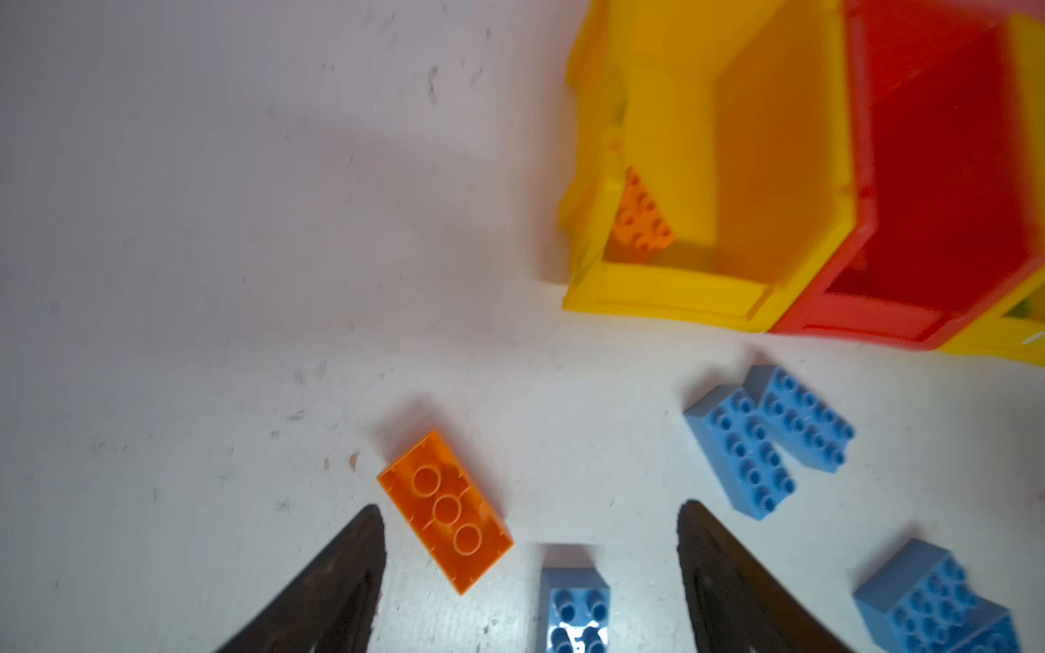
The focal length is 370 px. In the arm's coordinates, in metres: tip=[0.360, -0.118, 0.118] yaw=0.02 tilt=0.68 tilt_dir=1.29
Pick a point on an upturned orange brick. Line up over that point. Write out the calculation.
Upturned orange brick: at (445, 512)
Going straight down, the gripper lands at: (478, 456)
Gap right in the image ~ -0.017 m
Gap up in the image ~ -0.021 m
Image right, in the arm's axes = (cos(yaw), sin(yaw)) = (cos(0.02), sin(0.02)) = (1.000, 0.020)
Image up, in the arm's axes = (-sin(yaw), cos(yaw)) = (-0.020, 1.000)
Move = gap right * image right + gap up * image up = -0.017 * (1.000, 0.020) + (-0.021) * (-0.020, 1.000) = (-0.017, -0.021) m
Target = tip + move = (0.360, -0.118) + (-0.017, -0.021) = (0.343, -0.139) m
Length of the move = sqrt((-0.017)**2 + (-0.021)**2) = 0.027 m
Lined up to begin with (within 0.02 m)? 0.027 >= 0.02, so no
